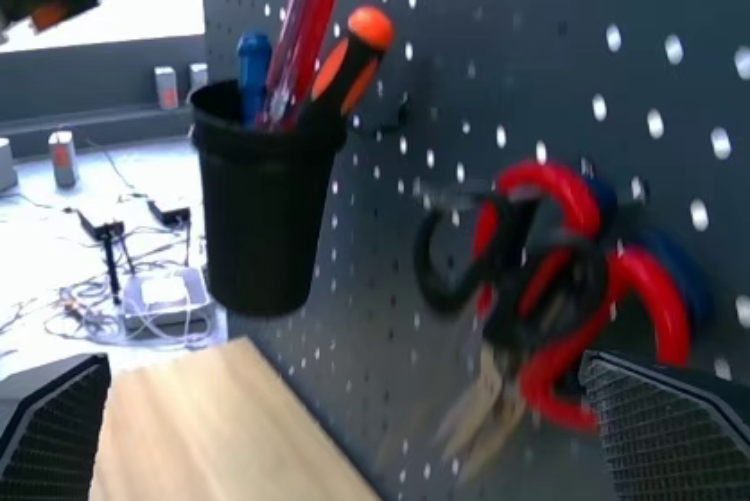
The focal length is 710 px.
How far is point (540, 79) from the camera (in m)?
0.26
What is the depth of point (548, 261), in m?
0.24
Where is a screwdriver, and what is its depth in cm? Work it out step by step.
Position in the image: (348, 70)
Endpoints: (320, 121), (381, 11)
Apparent size = sqrt((381 - 320)^2 + (121 - 11)^2) = 126 px
Real size: about 5.3 cm
Depth = focal length * real size / apparent size = 710 * 5.3 / 126 = 29.9 cm
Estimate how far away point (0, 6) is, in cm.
23.1
